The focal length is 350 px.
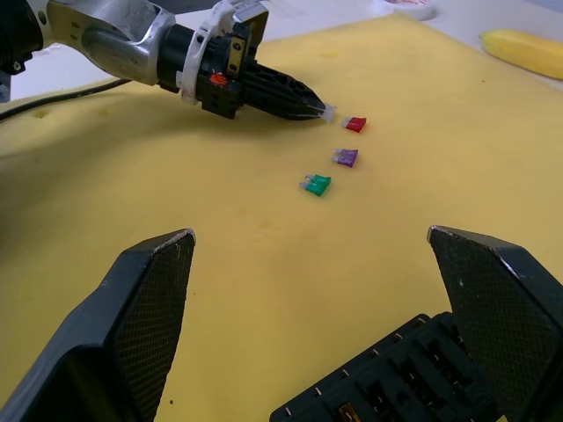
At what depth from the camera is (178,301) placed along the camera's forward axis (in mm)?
89

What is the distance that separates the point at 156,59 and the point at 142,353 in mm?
274

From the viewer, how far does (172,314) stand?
8.4 cm

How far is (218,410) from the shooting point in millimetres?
152

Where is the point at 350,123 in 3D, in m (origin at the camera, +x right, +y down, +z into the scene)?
(0.061, -0.075, 0.305)

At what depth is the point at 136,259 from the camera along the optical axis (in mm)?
72

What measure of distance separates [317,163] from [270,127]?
0.198 feet

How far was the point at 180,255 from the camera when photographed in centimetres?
9.2

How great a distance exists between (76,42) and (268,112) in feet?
0.539

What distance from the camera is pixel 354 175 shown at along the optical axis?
26.5cm

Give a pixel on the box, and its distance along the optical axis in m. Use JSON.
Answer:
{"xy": [400, 370], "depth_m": 0.140}

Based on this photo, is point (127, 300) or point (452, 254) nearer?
point (127, 300)

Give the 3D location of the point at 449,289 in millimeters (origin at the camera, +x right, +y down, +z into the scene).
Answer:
(47, 22, 95)

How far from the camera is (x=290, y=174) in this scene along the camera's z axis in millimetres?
265

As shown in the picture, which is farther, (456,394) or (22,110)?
(22,110)

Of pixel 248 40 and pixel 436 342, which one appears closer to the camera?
pixel 436 342

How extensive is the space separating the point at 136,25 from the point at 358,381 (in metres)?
0.291

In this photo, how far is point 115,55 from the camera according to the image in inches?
11.00
